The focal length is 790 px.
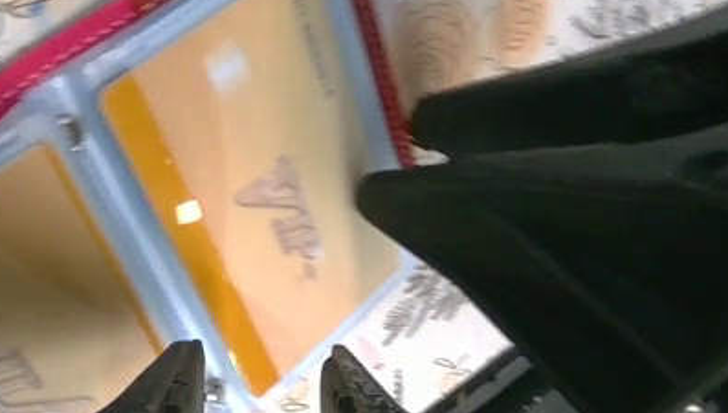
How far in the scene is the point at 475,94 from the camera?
0.655ft

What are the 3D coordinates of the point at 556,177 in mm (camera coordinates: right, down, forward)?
(35, -5, 154)

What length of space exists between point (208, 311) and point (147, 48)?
0.192 ft

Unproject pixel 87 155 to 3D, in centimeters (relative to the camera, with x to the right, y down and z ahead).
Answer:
(-5.0, -0.9, 13.9)

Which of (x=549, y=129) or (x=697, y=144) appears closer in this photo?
(x=697, y=144)

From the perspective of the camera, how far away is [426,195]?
17.2cm

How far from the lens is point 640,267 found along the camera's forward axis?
0.512 ft

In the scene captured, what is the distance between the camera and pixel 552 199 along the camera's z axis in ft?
0.516

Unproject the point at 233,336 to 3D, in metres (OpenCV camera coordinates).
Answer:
(-0.030, 0.030, 0.176)

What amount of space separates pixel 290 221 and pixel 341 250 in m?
0.022

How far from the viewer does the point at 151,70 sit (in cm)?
14.3

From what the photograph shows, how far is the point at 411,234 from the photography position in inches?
7.15

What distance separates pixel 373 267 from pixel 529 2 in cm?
9.5

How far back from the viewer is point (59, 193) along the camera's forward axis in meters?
0.136

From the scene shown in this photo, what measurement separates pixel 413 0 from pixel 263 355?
0.096m

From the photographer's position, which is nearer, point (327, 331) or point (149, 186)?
point (149, 186)

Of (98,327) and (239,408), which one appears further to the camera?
(239,408)

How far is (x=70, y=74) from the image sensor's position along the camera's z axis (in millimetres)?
135

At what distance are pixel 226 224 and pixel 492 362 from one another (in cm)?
14.9

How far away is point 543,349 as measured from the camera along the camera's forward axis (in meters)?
0.175

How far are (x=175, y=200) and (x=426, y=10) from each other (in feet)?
0.298

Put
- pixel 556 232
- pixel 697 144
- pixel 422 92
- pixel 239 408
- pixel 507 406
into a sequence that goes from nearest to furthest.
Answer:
pixel 697 144 < pixel 556 232 < pixel 239 408 < pixel 422 92 < pixel 507 406

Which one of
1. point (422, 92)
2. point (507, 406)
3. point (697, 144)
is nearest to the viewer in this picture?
point (697, 144)
